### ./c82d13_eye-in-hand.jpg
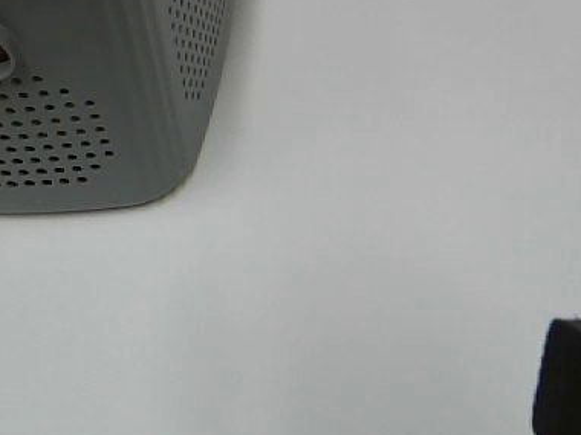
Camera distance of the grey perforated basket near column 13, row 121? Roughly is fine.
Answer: Around 384 millimetres.
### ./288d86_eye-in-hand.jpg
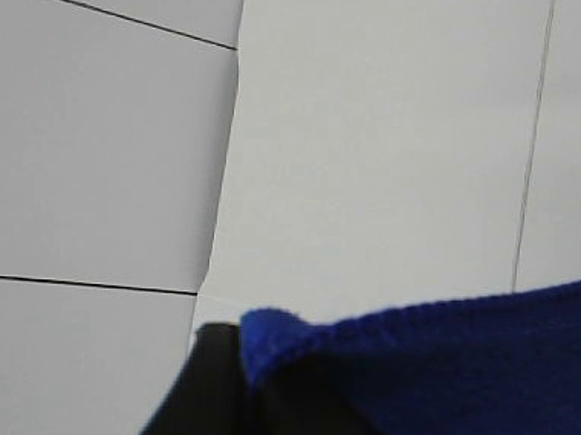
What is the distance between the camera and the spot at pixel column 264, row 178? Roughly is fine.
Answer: Around 1079 millimetres.
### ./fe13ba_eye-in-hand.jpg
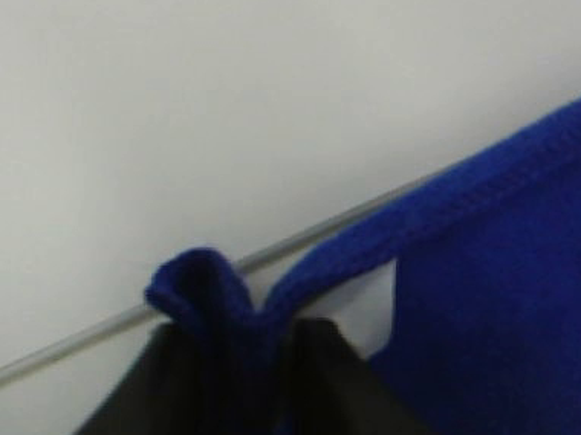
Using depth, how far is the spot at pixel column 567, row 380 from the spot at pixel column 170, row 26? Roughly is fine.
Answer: Around 134 millimetres.
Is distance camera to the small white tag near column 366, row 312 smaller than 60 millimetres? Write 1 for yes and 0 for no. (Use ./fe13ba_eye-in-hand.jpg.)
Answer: 0
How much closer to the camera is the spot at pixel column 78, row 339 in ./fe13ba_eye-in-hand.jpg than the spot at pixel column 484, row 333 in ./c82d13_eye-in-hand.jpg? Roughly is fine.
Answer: 232 millimetres.
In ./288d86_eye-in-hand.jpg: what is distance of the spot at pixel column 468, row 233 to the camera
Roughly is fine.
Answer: Around 760 millimetres.
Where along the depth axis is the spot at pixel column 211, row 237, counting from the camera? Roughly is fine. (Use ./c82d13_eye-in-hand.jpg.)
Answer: Around 447 millimetres.
